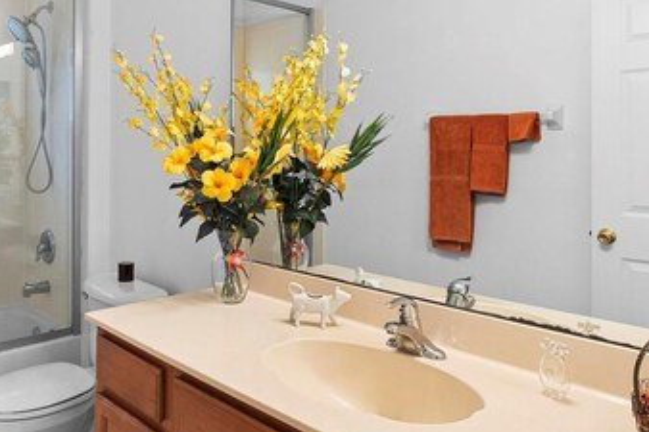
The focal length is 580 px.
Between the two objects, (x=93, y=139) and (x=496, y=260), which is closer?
(x=496, y=260)

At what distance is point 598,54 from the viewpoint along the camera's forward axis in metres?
1.20

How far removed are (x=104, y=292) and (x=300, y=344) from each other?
3.67 feet

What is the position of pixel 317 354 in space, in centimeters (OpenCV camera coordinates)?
(-3, 32, 141)

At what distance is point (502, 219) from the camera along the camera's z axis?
4.50ft

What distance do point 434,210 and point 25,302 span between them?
2.01 m

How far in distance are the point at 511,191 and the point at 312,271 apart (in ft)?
2.05

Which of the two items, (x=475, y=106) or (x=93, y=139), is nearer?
(x=475, y=106)

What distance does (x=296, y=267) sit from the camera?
1760 mm

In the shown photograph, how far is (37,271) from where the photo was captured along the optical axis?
255cm

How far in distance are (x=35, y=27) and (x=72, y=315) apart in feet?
4.44

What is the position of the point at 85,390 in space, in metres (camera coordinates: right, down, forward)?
(-0.85, 0.61, 1.99)

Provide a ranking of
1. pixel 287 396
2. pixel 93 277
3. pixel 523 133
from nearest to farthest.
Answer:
1. pixel 287 396
2. pixel 523 133
3. pixel 93 277

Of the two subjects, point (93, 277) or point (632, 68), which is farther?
point (93, 277)

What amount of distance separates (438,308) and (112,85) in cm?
183

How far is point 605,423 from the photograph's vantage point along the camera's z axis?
1.06 meters

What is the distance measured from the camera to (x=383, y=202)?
1576 mm

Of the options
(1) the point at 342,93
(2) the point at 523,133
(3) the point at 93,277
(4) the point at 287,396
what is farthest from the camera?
(3) the point at 93,277

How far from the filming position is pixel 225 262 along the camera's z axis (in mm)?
1697

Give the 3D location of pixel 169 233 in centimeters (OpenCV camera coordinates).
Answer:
(-62, 7, 225)

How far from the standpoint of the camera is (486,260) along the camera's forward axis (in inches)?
55.2

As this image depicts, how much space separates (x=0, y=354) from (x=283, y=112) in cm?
171

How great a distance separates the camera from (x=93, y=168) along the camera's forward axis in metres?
2.51
